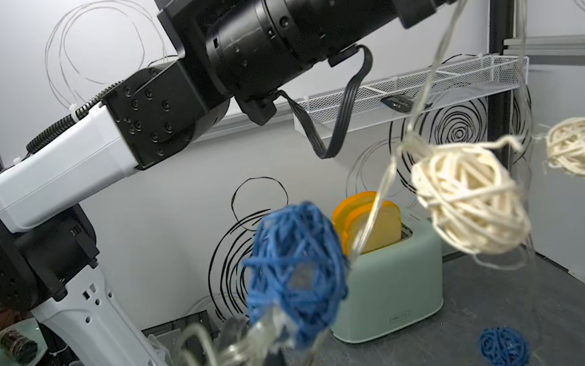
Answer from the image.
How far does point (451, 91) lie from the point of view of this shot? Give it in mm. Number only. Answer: 672
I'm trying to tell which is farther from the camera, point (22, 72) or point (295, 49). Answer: point (22, 72)
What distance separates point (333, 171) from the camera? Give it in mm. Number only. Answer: 739
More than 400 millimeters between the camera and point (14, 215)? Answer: no
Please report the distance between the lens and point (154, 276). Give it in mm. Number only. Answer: 683
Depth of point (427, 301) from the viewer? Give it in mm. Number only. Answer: 658
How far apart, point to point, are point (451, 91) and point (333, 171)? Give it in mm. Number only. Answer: 267
